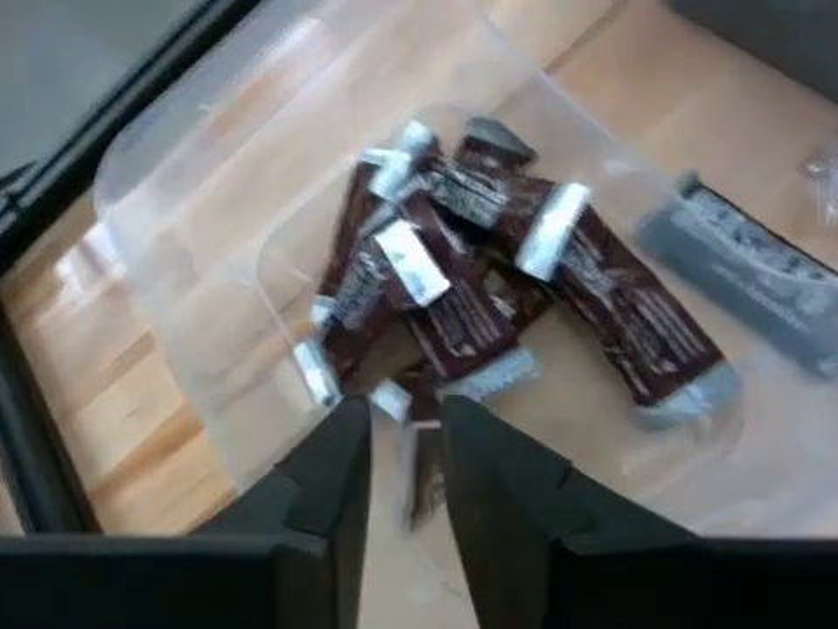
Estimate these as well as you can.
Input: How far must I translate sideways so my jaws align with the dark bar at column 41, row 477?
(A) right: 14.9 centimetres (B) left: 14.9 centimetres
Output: (B)
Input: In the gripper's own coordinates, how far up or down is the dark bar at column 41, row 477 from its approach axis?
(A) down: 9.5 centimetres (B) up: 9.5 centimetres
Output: (A)
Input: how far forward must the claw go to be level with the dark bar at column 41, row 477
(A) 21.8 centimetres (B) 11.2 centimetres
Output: (B)
